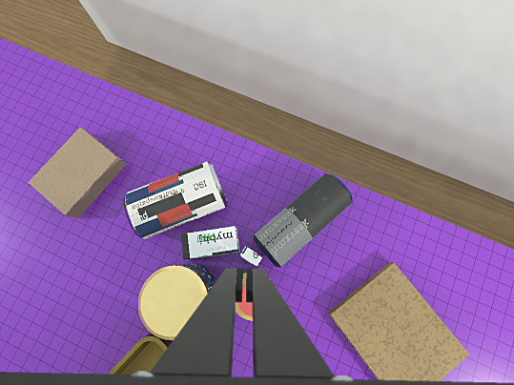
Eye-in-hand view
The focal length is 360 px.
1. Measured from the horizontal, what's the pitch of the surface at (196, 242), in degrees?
0 degrees
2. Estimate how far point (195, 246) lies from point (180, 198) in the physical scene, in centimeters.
6.3 cm
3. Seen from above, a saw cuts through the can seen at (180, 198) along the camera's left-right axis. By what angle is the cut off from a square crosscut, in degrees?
69 degrees
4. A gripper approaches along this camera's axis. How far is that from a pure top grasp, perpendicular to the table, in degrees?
10 degrees
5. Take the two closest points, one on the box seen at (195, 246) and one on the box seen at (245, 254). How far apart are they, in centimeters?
0.5 cm
